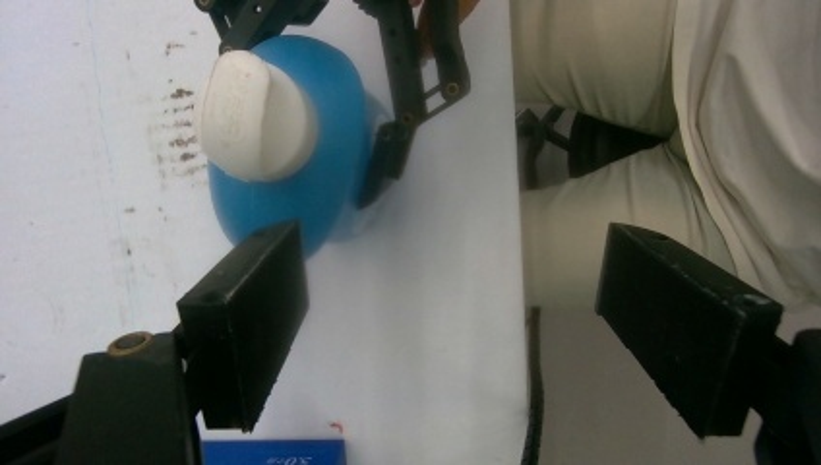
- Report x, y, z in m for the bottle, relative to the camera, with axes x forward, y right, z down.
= 0.141, -0.041, -0.040
